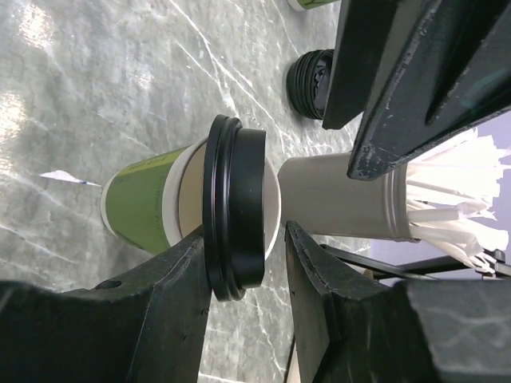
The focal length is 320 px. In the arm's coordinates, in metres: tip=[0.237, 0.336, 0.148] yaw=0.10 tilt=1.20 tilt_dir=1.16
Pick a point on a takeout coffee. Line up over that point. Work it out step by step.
Takeout coffee: pixel (140, 203)
Going straight down, the gripper lands at: (112, 222)
Offset right in the picture ≈ -0.016 m (measured in the arm's xy plane; from this camera angle, the point appears right of the landing spot)
Offset up in the picture ≈ 0.013 m
Picture right, in the arm's axes = (cos(yaw), sin(yaw)) = (cos(0.10), sin(0.10)) = (0.995, 0.100)
Picture up, in the arm's axes = (-sin(yaw), cos(yaw)) = (-0.100, 0.995)
Move = offset right × picture right + offset up × picture up = -0.016 × (0.995, 0.100) + 0.013 × (-0.100, 0.995) = (-0.017, 0.011) m
Target = tip + move = (0.237, 0.336) + (-0.017, 0.011) = (0.220, 0.347) m
Distance to move = √((-0.017)² + 0.011²) = 0.02025 m
Lined up before the move (within 0.02 m)? 0.02025 ≥ 0.02, so no
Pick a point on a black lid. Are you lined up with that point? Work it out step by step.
Black lid: pixel (235, 199)
Going straight down, the gripper lands at: (112, 222)
Offset right in the picture ≈ -0.022 m (measured in the arm's xy plane; from this camera angle, the point appears right of the landing spot)
Offset up in the picture ≈ 0.012 m
Picture right, in the arm's axes = (cos(yaw), sin(yaw)) = (cos(0.10), sin(0.10)) = (0.995, 0.100)
Picture up, in the arm's axes = (-sin(yaw), cos(yaw)) = (-0.100, 0.995)
Move = offset right × picture right + offset up × picture up = -0.022 × (0.995, 0.100) + 0.012 × (-0.100, 0.995) = (-0.023, 0.010) m
Target = tip + move = (0.237, 0.336) + (-0.023, 0.010) = (0.214, 0.346) m
Distance to move = √((-0.023)² + 0.010²) = 0.025 m
Lined up (within 0.02 m)? 0.025 ≥ 0.02, so no
